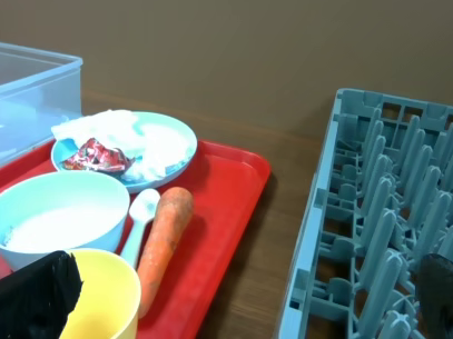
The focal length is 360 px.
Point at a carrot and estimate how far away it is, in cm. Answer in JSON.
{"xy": [164, 239], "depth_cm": 32.5}
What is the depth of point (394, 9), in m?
0.512
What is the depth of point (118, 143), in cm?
43.9
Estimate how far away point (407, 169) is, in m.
0.481
